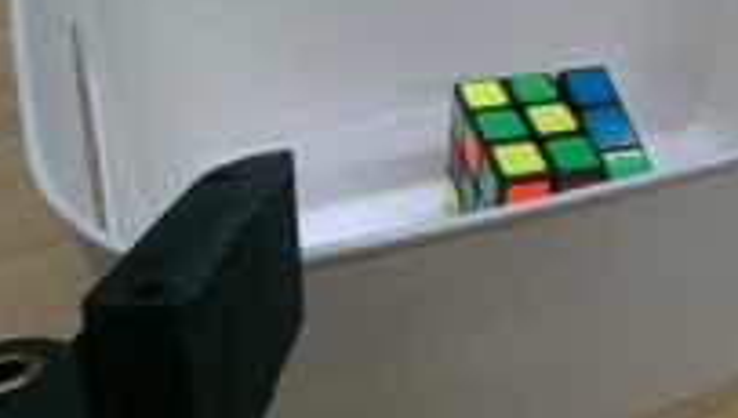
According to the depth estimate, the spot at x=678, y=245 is 0.161 metres from the camera.
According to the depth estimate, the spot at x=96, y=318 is 0.071 metres from the camera.
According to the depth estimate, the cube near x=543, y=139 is 0.258 metres from the camera.
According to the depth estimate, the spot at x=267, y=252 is 0.089 metres from the camera.
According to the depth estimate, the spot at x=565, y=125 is 0.262 metres from the camera.
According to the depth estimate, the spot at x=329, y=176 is 0.324 metres from the camera.
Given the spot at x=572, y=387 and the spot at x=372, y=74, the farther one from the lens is the spot at x=372, y=74.
